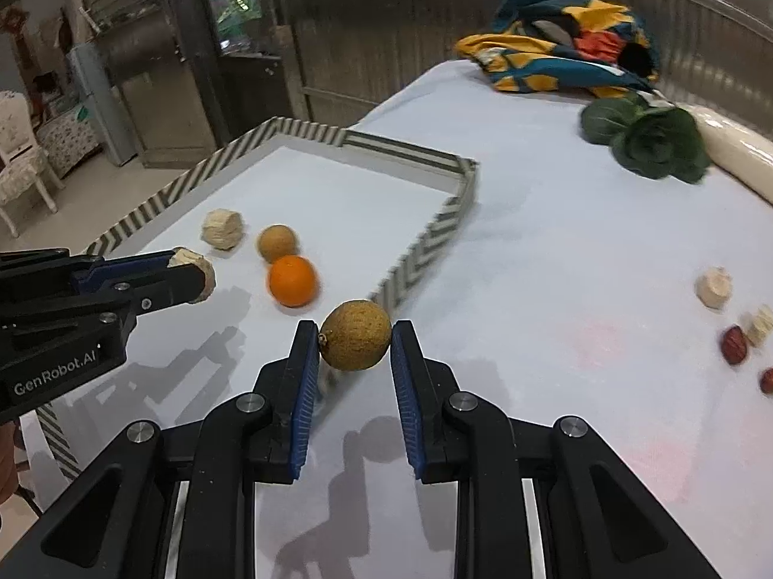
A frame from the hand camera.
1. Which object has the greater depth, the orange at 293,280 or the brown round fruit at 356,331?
I'd go with the orange.
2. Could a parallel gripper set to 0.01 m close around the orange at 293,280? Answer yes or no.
No
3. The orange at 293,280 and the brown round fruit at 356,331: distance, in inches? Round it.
They're about 4 in apart.
